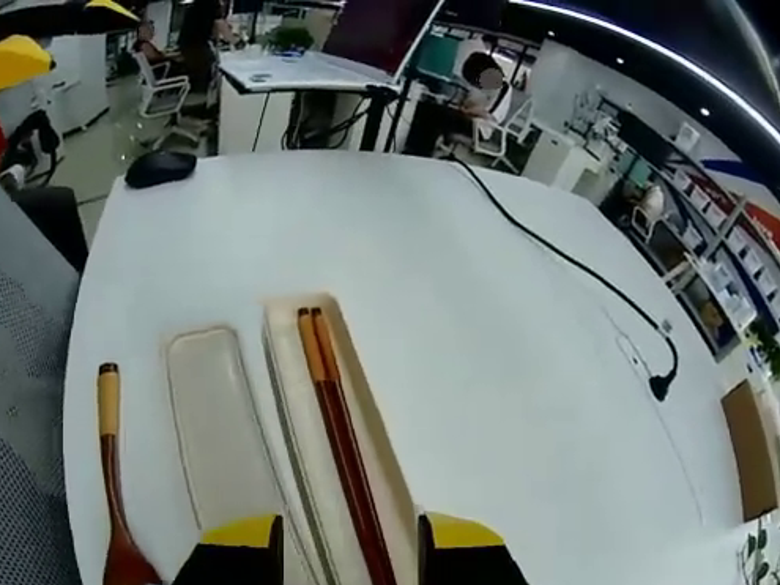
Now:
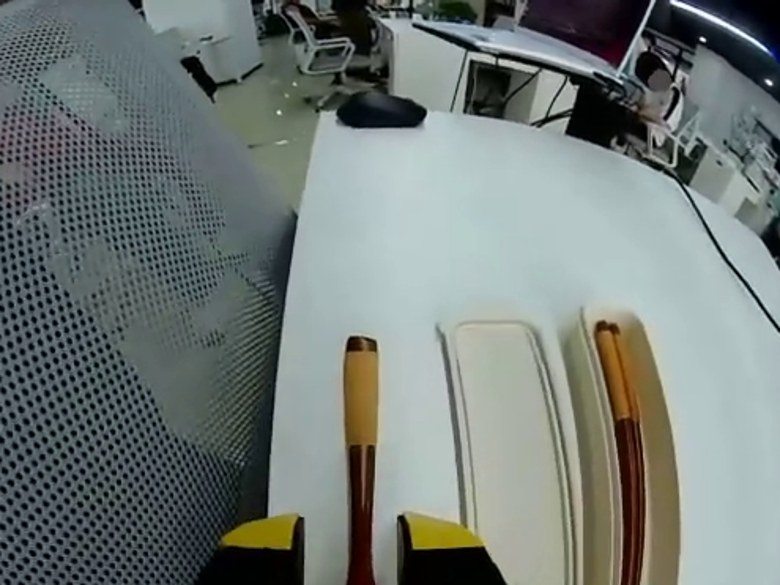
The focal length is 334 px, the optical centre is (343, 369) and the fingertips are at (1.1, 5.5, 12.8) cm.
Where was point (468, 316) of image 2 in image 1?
[180, 331]
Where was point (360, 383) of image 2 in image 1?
[107, 395]
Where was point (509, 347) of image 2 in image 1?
[212, 348]
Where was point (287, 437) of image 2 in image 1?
[69, 441]
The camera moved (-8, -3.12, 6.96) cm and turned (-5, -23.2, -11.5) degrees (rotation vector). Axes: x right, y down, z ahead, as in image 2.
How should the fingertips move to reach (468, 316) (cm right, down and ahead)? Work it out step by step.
Match in image 1: (180, 331)
Lens distortion: too large to triangulate
Estimated depth: about 17.4 cm
Right of the camera: about 6.9 cm
Down from the camera: about -2.9 cm
From the fingertips = (right, down, depth) - fingertips = (6.9, -2.9, 17.4) - (1.1, 5.5, 12.8) = (5.8, -8.4, 4.6) cm
If I closed now, would that point be between the fingertips? no
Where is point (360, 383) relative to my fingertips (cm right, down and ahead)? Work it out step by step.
Match in image 1: (107, 395)
Lens distortion: too large to triangulate
Estimated depth: about 15.4 cm
Right of the camera = (x - centre x) * depth / focal length = (360 - 343) * 15.4 / 334 = 0.8 cm
Down from the camera = (y - centre y) * depth / focal length = (383 - 369) * 15.4 / 334 = 0.6 cm
From the fingertips = (right, down, depth) - fingertips = (0.8, 0.6, 15.4) - (1.1, 5.5, 12.8) = (-0.3, -4.9, 2.6) cm
If I closed now, would that point be between the fingertips? no
